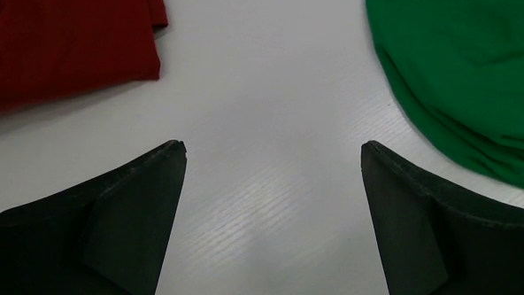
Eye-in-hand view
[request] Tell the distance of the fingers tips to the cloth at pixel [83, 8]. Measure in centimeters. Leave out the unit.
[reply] 26
